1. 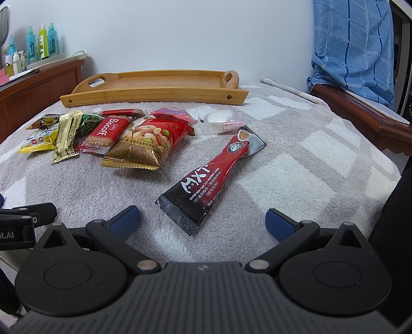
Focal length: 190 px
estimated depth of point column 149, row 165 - 15 centimeters
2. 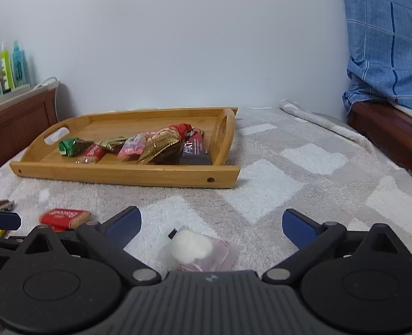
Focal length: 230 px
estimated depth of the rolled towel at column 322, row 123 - 45 centimeters
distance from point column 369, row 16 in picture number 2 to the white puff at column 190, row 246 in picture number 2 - 69 centimeters
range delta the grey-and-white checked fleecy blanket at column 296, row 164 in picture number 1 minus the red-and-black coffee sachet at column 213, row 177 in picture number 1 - 4 centimeters
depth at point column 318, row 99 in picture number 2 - 63 centimeters
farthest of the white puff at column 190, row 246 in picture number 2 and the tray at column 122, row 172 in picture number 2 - The tray
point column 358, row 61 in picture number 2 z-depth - 47 centimeters
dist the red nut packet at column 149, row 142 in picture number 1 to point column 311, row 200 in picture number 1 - 16 centimeters
